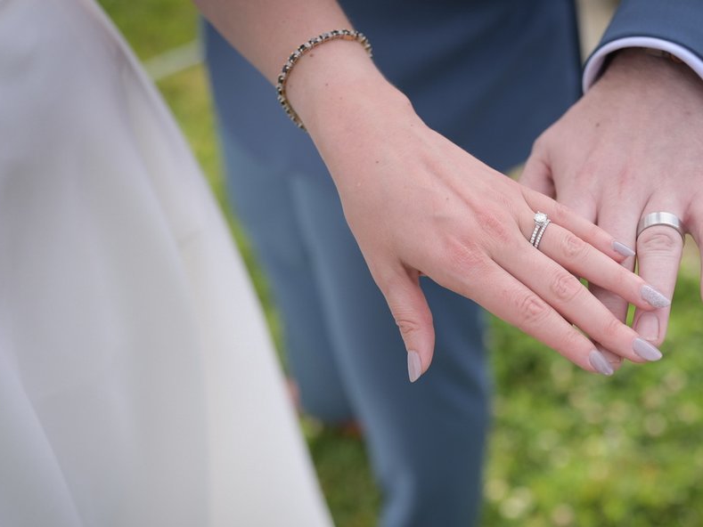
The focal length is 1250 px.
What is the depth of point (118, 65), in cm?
56.6
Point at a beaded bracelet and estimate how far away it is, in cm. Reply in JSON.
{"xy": [305, 51], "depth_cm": 53.3}
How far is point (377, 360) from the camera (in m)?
0.704
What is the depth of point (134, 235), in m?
0.556
